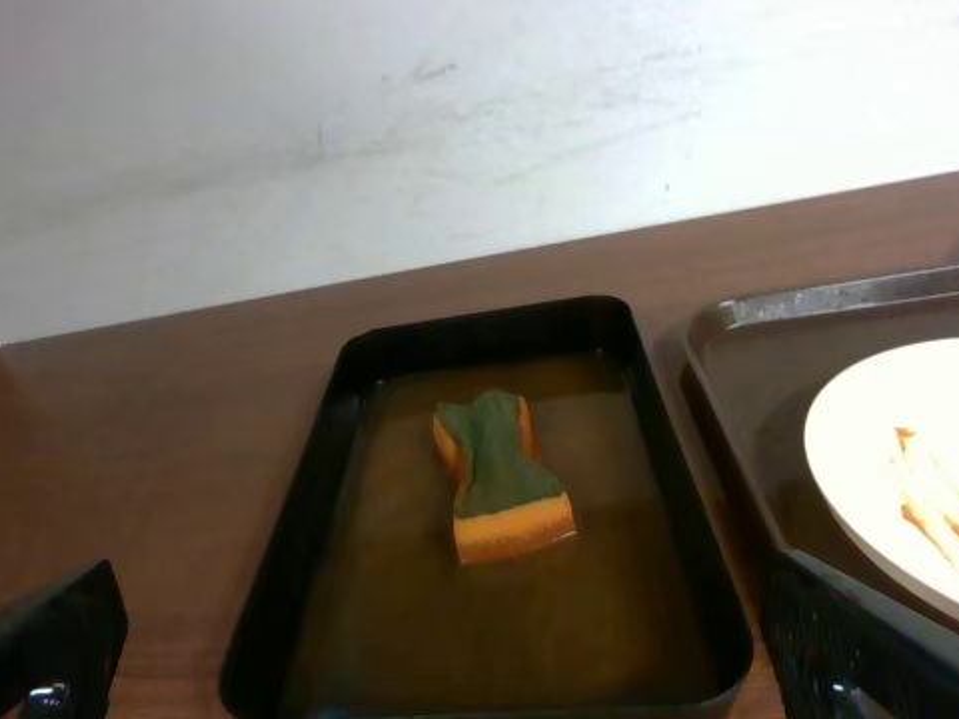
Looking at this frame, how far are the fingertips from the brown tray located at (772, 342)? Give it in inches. Approximately 14.7 in.
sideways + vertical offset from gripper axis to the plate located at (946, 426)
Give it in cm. 24.5 cm right and 9.5 cm down.
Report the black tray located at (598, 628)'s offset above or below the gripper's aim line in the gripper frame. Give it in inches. 5.6 in down.
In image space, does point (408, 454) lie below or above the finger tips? Above.
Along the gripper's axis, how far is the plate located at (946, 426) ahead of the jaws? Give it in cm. Approximately 19.9 cm.
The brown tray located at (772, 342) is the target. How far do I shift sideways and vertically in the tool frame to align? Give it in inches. 8.0 in right and 3.7 in down.
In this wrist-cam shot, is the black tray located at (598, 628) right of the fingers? Yes.
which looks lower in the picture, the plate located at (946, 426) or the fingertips The fingertips.
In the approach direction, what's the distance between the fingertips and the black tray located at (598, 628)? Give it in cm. Approximately 11.9 cm.
